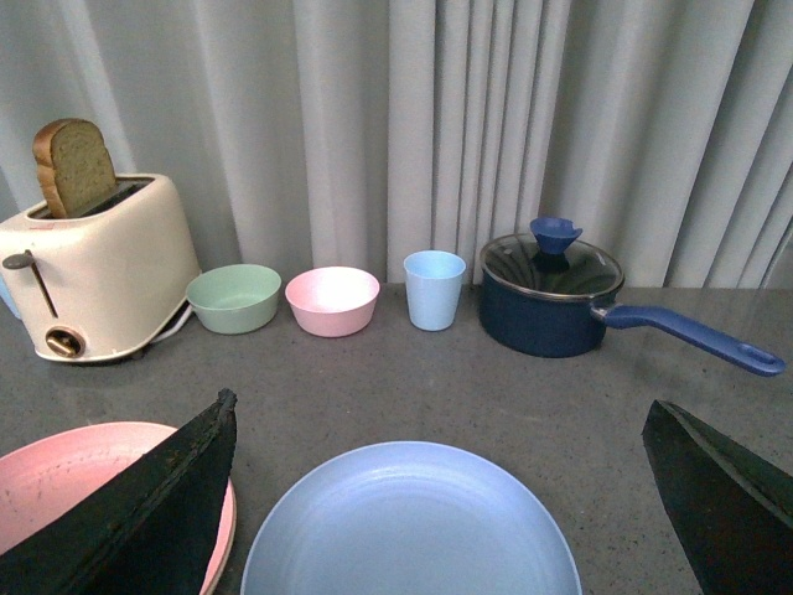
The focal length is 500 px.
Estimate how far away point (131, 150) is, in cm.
62.3
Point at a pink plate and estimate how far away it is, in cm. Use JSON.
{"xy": [53, 471], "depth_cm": 40.2}
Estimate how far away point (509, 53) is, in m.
0.565
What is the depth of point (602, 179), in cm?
63.6
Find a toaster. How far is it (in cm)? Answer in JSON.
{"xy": [97, 279], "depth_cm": 49.6}
